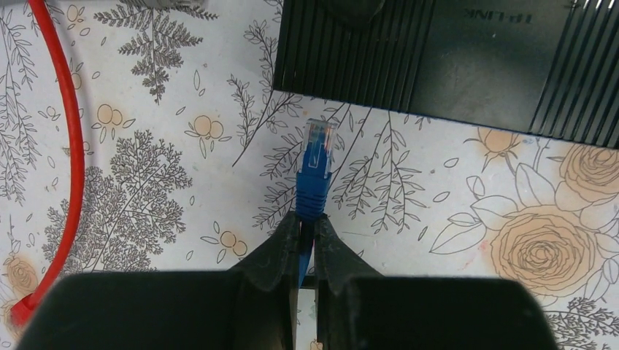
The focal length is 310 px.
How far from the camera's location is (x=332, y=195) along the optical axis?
0.149 m

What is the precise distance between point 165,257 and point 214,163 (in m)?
0.067

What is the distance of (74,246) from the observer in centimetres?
19.7

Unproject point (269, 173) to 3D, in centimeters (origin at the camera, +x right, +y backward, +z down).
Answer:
(-2.0, -15.4, -0.2)

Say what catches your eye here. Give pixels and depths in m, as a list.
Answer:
- floral cloth (146, 204): 0.176 m
- black TP-Link switch (452, 58): 0.105 m
- blue Ethernet plug (319, 146): 0.118 m

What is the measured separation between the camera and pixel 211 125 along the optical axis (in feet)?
0.513

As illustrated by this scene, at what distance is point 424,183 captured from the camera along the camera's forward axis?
13.8 cm

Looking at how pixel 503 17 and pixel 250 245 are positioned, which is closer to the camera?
pixel 503 17

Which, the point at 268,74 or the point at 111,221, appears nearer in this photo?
the point at 268,74

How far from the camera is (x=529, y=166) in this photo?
127 millimetres

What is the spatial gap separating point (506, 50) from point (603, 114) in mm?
41

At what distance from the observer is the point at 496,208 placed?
0.437 feet

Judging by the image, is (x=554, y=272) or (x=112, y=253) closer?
(x=554, y=272)

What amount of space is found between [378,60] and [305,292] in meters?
0.118

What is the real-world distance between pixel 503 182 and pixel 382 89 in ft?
0.225

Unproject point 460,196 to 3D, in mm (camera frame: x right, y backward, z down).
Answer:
(65, -135, 8)

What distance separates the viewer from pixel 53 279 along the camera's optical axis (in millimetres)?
202

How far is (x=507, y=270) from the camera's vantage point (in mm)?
137
